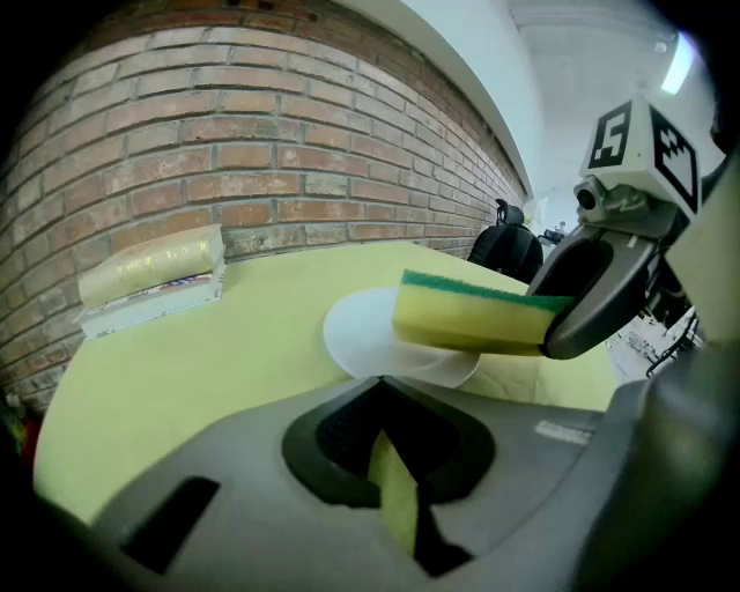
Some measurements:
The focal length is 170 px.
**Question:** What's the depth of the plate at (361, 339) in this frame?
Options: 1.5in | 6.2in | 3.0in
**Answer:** 6.2in

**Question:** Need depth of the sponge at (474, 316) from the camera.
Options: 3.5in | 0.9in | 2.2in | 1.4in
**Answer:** 3.5in

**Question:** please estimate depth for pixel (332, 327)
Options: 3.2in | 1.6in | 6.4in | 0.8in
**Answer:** 6.4in

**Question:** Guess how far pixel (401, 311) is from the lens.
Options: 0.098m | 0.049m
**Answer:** 0.098m

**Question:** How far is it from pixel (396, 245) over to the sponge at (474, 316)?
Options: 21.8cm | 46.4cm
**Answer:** 46.4cm

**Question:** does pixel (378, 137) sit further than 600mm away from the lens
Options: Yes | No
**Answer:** No

